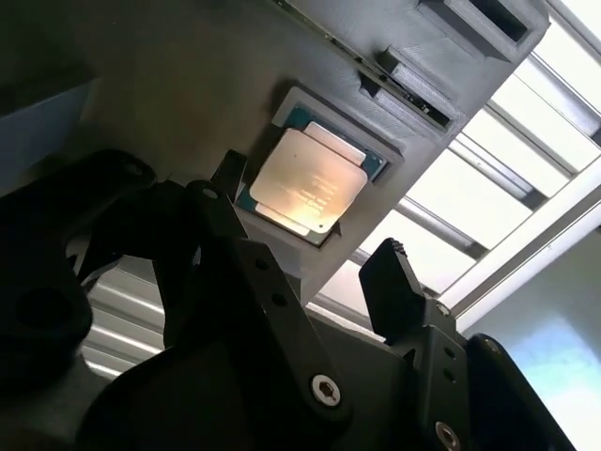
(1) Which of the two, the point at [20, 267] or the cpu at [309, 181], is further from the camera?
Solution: cpu at [309, 181]
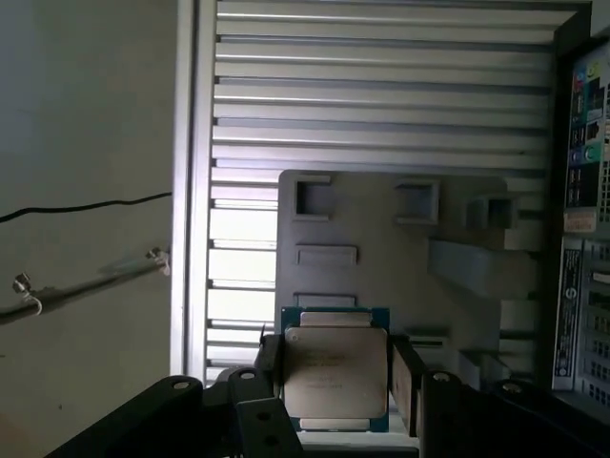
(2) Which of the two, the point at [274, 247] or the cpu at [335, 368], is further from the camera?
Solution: point at [274, 247]
